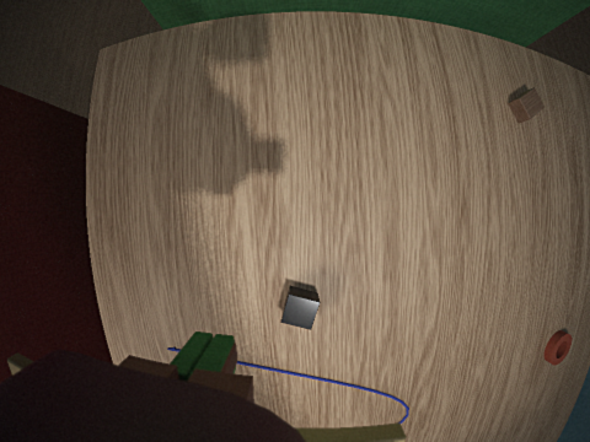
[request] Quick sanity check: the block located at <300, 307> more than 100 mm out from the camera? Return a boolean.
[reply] True
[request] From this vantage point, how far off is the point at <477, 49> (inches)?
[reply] About 10.9 in.
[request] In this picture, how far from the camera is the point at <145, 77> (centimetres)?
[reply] About 28.3 cm.
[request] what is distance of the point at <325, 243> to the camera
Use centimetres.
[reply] About 29.2 cm.
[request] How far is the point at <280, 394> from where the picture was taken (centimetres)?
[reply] About 30.3 cm.
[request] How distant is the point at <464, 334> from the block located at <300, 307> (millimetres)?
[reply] About 221 mm.
